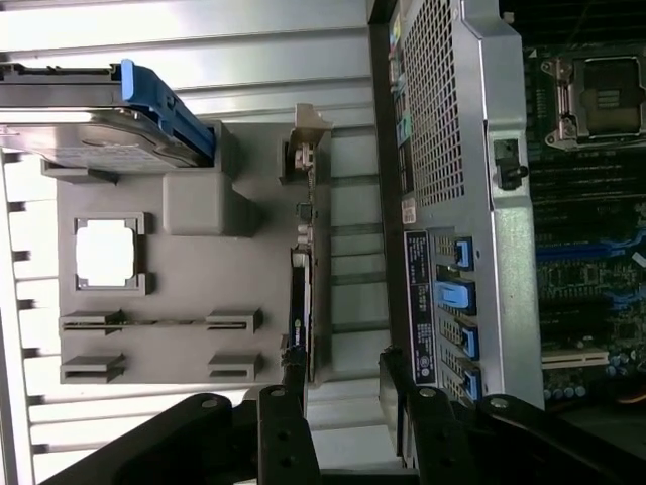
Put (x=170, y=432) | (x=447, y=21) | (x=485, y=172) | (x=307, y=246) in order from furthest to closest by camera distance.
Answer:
(x=307, y=246), (x=447, y=21), (x=485, y=172), (x=170, y=432)

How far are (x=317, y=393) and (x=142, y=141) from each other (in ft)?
0.766

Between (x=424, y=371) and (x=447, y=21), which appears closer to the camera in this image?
(x=447, y=21)

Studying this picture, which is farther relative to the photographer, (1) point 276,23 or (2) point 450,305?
(1) point 276,23

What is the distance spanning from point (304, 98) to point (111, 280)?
8.16 inches

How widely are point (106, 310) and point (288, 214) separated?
164 mm

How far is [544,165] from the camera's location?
0.304 metres

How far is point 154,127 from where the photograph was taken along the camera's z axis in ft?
0.629

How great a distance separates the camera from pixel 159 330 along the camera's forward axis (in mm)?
318

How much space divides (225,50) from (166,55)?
0.049m

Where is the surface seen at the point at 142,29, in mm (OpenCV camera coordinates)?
(-145, -176, 318)

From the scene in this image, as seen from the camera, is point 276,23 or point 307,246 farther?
point 276,23

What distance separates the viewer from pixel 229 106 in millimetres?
321

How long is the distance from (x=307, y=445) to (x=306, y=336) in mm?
164

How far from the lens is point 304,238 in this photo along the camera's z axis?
251 millimetres

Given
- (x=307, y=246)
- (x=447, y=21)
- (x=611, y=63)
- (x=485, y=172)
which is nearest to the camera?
(x=485, y=172)

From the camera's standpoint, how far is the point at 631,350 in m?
0.311

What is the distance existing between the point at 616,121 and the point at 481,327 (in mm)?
242

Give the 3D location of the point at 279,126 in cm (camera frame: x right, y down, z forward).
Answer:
(-3.4, -9.6, 31.6)

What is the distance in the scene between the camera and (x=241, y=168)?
31.7 cm

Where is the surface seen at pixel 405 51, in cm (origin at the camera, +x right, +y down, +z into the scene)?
(5.5, -13.1, 26.3)

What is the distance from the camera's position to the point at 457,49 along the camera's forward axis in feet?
0.569

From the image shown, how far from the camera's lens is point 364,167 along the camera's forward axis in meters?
0.323
